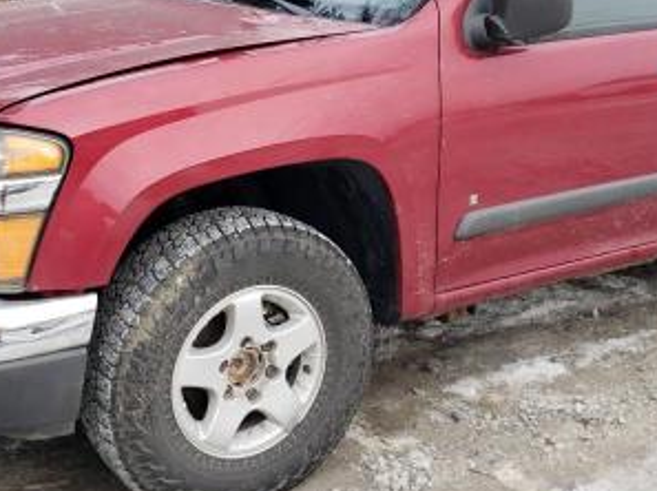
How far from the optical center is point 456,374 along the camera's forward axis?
3.87 meters

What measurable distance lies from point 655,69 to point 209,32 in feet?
4.92

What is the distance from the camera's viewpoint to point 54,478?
10.5 ft

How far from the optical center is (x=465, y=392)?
3.73 m

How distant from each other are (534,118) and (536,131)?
0.04 meters

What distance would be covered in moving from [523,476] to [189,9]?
5.62ft

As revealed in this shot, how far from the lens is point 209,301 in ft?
9.17

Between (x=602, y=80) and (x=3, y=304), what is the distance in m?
1.92

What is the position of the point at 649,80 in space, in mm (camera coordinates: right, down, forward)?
(1056, -541, 3524)

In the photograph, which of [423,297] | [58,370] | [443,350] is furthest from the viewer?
[443,350]

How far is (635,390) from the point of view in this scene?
3743 mm

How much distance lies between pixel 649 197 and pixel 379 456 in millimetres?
1292

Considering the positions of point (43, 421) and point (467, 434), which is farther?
point (467, 434)

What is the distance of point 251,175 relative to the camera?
3119 mm

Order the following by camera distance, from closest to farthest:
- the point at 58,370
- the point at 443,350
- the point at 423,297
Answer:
the point at 58,370, the point at 423,297, the point at 443,350

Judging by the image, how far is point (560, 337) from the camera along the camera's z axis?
13.8ft

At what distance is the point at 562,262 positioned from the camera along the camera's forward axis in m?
3.60

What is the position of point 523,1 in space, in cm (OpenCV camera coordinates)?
(54, -68, 299)

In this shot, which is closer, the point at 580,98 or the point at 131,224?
the point at 131,224

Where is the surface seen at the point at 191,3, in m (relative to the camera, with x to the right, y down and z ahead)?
(-0.44, -0.77, 3.48)

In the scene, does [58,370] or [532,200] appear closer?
[58,370]

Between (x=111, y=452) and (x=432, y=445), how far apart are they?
1.04 metres

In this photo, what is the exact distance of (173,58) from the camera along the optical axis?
2.78 meters
